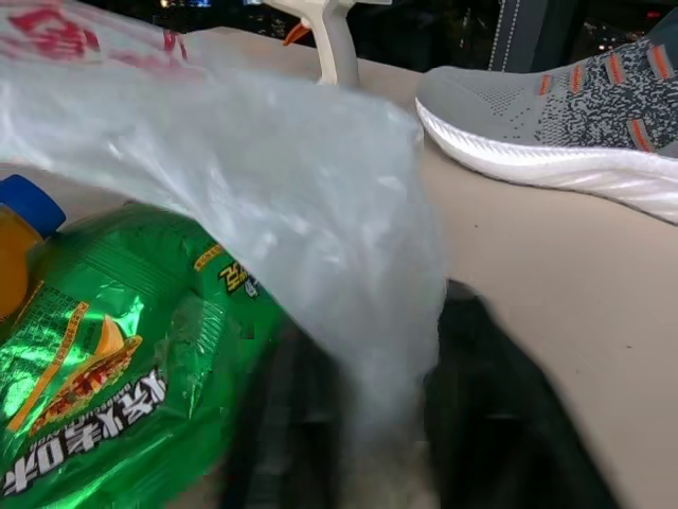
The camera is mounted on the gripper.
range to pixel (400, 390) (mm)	67
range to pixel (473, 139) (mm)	274
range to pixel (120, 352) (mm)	90
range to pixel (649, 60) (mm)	237
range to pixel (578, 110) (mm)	264
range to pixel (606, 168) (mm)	245
